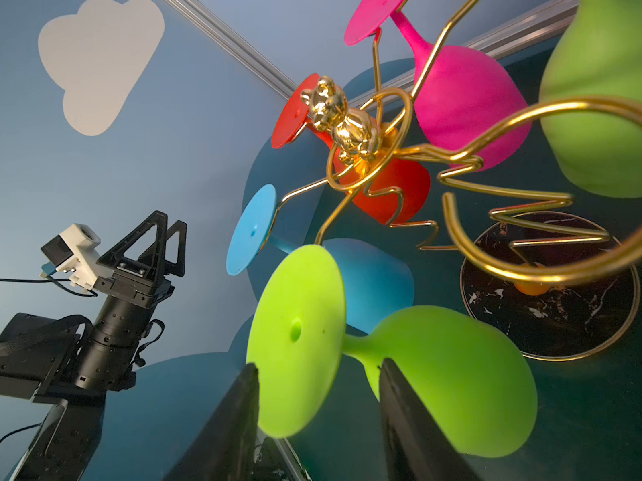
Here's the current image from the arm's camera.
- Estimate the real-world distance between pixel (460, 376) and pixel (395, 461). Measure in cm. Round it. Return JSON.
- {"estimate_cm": 9}
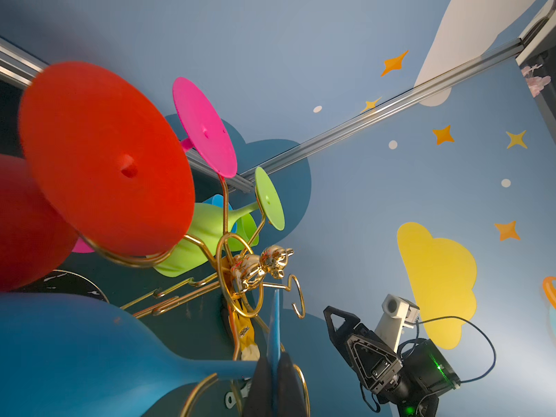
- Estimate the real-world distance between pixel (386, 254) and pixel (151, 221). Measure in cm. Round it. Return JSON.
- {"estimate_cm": 76}
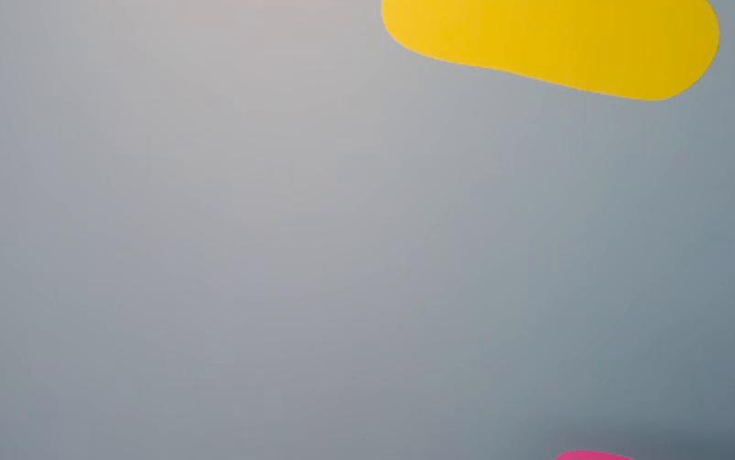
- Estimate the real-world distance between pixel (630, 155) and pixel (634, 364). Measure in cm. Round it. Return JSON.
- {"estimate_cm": 17}
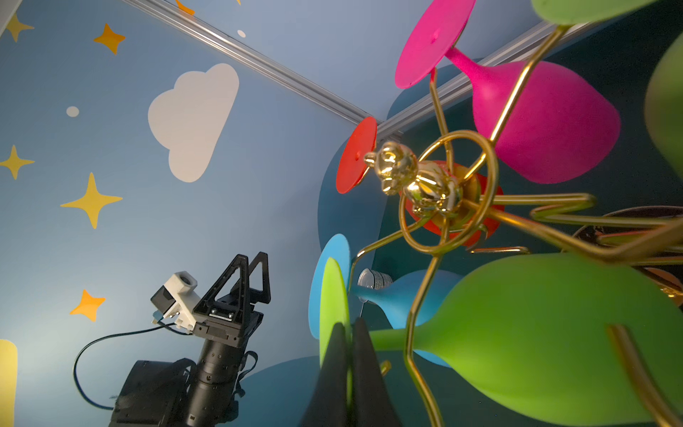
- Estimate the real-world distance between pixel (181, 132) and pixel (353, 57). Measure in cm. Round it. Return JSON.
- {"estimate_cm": 46}
